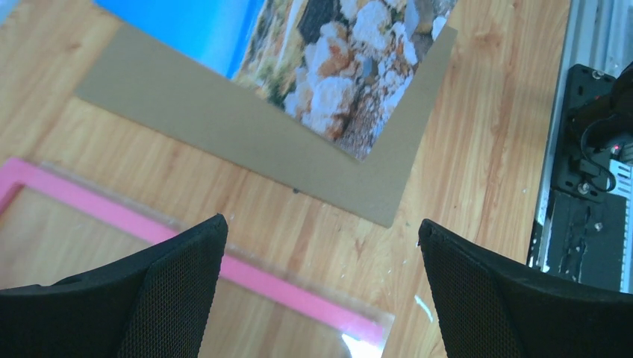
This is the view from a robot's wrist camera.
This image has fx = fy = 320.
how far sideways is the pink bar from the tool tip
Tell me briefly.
Roughly 32.6 cm to the left for the pink bar.
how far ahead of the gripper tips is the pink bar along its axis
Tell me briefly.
About 13.8 cm along the axis.
